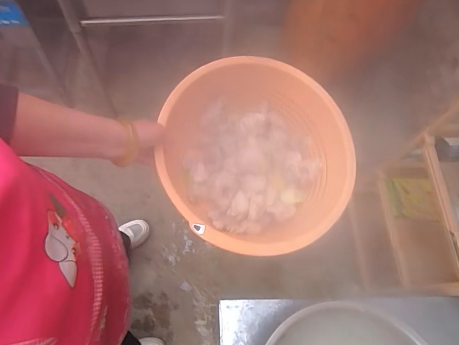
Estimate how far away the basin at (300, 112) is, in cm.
62.0
